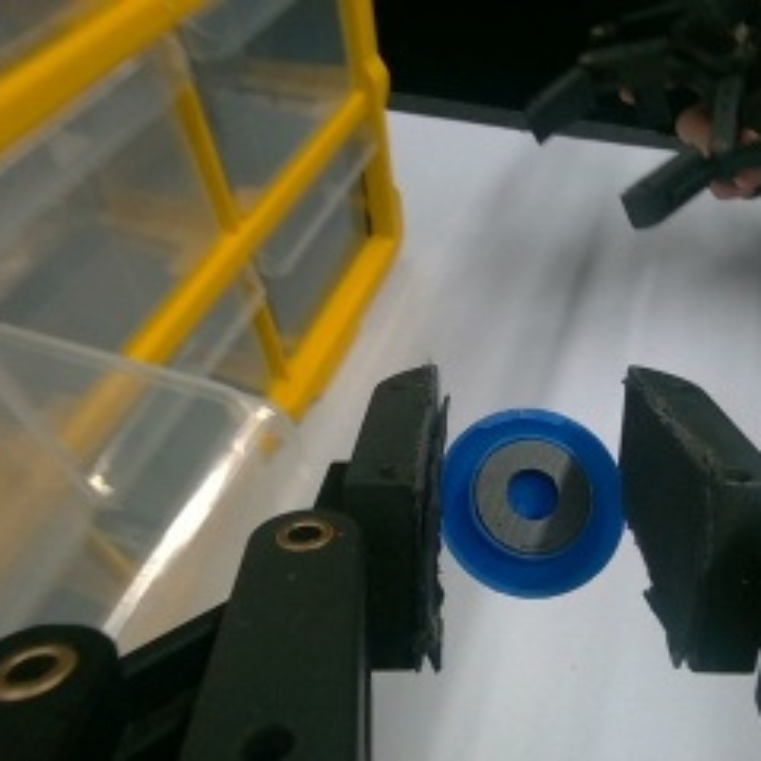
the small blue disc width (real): 0.022 m
